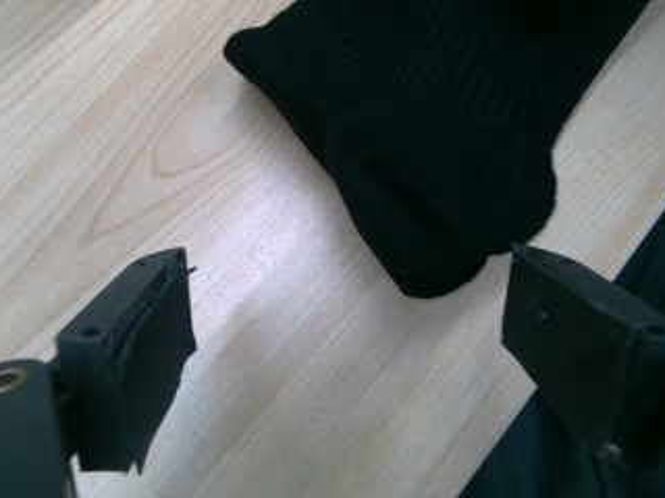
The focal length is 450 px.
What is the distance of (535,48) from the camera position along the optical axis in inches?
6.02

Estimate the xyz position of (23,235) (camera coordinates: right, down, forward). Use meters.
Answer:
(-0.096, -0.004, 0.133)

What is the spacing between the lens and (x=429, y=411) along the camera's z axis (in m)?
0.126

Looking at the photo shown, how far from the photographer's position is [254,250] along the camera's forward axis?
13.5cm

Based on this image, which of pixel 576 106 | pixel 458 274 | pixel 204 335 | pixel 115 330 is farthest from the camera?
pixel 576 106

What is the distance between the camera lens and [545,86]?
151 mm

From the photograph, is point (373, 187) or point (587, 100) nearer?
point (373, 187)

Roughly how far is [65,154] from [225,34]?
0.068 meters

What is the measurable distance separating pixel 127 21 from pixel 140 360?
0.136 m

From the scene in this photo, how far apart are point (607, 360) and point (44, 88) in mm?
174

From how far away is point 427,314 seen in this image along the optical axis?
13.3cm

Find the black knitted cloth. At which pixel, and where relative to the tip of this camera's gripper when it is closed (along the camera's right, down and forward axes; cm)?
(441,133), offset (2.4, -3.4, -0.2)

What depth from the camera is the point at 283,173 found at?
0.142 metres

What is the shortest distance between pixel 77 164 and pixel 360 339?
0.345 ft

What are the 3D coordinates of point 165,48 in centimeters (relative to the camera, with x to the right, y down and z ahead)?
(-5.8, -7.0, 15.2)

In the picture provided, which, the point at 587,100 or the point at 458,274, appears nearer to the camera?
the point at 458,274

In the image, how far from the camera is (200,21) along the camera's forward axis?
0.155 m

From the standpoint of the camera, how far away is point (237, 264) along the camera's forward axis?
134 millimetres
